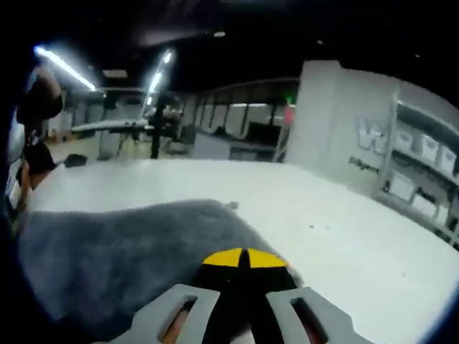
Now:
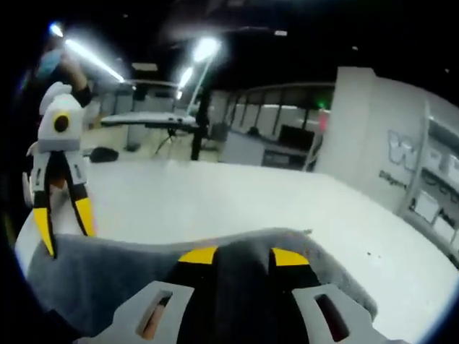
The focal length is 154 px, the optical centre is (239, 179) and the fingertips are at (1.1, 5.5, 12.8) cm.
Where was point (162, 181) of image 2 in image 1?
[125, 179]
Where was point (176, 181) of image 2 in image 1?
[138, 178]
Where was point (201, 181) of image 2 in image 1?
[160, 177]
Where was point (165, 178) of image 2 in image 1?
[128, 177]
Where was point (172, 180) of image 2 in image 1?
[134, 178]
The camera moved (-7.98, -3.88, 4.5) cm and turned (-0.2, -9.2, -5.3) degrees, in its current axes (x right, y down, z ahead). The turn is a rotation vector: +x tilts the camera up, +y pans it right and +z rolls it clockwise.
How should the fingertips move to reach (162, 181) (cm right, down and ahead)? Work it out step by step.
Match in image 1: (125, 179)
Lens distortion: too large to triangulate
Depth by eye ~ 28.9 cm
Right of the camera ~ -16.0 cm
Down from the camera ~ 0.3 cm
From the fingertips = (right, down, depth) - fingertips = (-16.0, 0.3, 28.9) - (1.1, 5.5, 12.8) = (-17.1, -5.2, 16.1) cm
Would closing now pinch that exact spot? no
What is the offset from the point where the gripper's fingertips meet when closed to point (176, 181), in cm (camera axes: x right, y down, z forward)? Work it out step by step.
Match in image 1: (138, 178)
Lens distortion: too large to triangulate
Depth by eye ~ 30.6 cm
Right of the camera ~ -13.5 cm
Down from the camera ~ 0.3 cm
From the fingertips = (right, down, depth) - fingertips = (-13.5, 0.3, 30.6) - (1.1, 5.5, 12.8) = (-14.6, -5.2, 17.8) cm
Would closing now pinch that exact spot? no
